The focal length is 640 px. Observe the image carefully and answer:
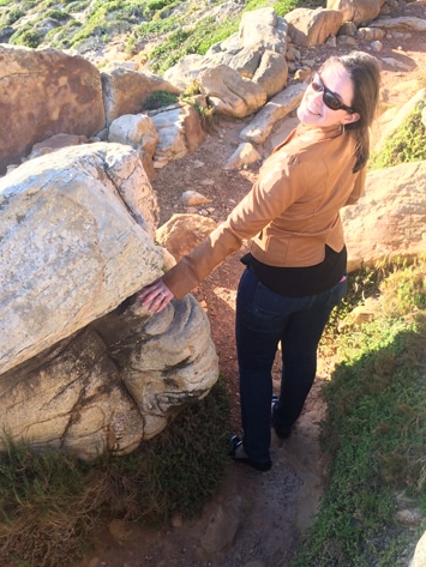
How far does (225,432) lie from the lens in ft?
17.4

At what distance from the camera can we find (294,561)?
4.32 meters

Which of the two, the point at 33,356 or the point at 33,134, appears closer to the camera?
the point at 33,356

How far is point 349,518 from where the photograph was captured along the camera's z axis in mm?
4172

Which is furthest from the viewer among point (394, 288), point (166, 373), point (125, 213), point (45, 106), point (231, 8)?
point (231, 8)

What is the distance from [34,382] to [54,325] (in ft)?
2.47

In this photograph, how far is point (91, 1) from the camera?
29.6 meters

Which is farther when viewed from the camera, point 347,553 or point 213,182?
point 213,182

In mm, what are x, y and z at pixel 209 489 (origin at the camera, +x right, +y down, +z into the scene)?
(-29, 1669, 5122)

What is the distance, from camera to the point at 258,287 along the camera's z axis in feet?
13.4

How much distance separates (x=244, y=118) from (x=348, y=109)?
6541mm

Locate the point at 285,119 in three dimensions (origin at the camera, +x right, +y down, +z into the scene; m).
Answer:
(1.09, -2.49, 9.72)

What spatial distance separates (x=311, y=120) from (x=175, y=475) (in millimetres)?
2977

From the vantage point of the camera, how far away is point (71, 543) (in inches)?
184

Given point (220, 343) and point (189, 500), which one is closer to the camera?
point (189, 500)

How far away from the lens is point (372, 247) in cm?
609

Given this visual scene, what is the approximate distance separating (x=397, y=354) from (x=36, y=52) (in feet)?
19.2

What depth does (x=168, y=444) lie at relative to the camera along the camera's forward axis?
498cm

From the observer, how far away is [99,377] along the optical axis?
14.6 ft

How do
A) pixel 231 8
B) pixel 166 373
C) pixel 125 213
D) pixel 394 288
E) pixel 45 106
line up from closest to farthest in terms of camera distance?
1. pixel 125 213
2. pixel 166 373
3. pixel 394 288
4. pixel 45 106
5. pixel 231 8

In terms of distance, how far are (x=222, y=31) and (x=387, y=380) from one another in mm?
12017

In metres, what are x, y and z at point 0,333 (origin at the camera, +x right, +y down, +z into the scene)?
(-1.18, 0.28, 3.56)

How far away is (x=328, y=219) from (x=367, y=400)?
1.75 m
